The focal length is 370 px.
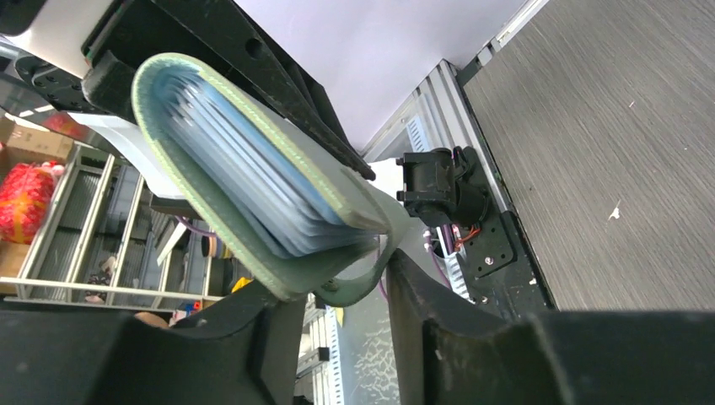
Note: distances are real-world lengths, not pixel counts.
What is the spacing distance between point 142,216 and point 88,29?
4.145 meters

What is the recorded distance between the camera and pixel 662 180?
354mm

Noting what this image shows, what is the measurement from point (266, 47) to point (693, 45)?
43.2cm

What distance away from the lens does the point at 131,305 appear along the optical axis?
3.371m

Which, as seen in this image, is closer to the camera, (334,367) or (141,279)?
(334,367)

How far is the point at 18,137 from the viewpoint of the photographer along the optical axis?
3.303 meters

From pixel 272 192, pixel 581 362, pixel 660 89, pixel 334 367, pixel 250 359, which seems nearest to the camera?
pixel 581 362

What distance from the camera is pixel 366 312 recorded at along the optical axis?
2.341 ft

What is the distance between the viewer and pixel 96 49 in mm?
146

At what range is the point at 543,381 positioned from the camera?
0.034m

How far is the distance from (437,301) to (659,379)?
56 mm

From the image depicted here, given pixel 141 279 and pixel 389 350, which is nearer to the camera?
pixel 389 350

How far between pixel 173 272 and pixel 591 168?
3868mm

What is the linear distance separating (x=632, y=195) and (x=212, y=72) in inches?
16.91

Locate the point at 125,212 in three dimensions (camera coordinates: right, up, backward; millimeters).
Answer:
(-2332, -53, -3703)

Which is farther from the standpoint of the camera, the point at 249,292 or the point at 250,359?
the point at 249,292

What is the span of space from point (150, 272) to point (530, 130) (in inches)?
148.41

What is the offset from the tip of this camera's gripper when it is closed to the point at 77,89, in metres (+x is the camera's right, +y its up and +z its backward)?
(-0.185, 0.098, -0.097)

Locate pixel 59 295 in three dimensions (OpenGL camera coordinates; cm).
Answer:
(-252.6, -76.3, -310.1)

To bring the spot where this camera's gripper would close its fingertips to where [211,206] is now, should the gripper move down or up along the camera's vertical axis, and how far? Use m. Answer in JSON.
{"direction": "up", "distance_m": 0.018}

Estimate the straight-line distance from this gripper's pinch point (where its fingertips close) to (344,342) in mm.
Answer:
661

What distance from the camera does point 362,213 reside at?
0.088 meters

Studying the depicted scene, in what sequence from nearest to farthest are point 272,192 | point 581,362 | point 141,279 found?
point 581,362
point 272,192
point 141,279

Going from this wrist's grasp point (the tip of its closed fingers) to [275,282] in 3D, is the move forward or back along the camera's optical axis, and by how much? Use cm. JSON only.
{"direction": "back", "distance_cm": 6.0}

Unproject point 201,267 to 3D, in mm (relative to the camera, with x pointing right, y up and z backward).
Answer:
(-1518, -602, -3653)

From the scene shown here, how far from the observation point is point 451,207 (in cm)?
45.3

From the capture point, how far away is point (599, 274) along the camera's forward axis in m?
0.382
